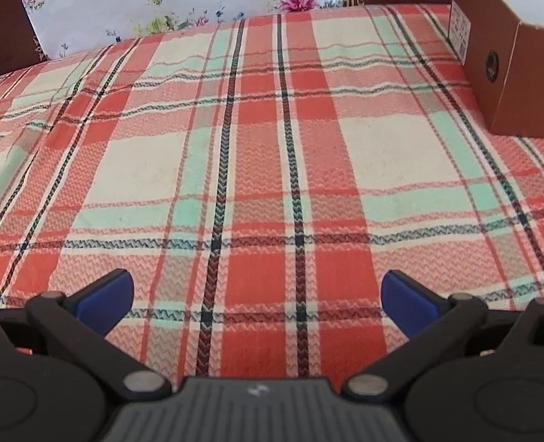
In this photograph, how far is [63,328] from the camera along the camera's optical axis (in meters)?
0.07

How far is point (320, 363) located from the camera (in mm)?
168

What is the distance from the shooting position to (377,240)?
0.21 metres

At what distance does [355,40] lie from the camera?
36.8cm

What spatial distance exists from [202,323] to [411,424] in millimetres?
148

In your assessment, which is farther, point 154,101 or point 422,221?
point 154,101

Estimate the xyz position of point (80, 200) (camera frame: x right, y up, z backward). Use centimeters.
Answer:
(-14.1, 1.3, -25.6)

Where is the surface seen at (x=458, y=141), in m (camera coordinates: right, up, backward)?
(0.140, 0.056, -0.257)

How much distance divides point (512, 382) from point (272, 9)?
508 mm

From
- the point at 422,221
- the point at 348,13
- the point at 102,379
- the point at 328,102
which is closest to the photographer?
the point at 102,379

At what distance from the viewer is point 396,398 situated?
0.201 ft

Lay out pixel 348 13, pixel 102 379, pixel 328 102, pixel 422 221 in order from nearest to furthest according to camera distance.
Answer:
pixel 102 379 < pixel 422 221 < pixel 328 102 < pixel 348 13

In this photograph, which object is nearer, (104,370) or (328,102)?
(104,370)

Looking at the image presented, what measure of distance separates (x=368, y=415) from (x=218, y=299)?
5.80 inches

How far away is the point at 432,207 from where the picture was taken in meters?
0.22

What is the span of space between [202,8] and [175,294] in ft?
1.34

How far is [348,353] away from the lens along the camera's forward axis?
16.9cm

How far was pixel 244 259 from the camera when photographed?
0.692ft

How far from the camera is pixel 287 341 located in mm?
177

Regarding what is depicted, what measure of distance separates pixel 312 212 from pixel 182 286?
0.286ft

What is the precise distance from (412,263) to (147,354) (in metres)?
0.14

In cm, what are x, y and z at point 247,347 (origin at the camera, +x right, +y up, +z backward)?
(-1.2, -6.1, -17.7)

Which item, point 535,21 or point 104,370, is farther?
point 535,21
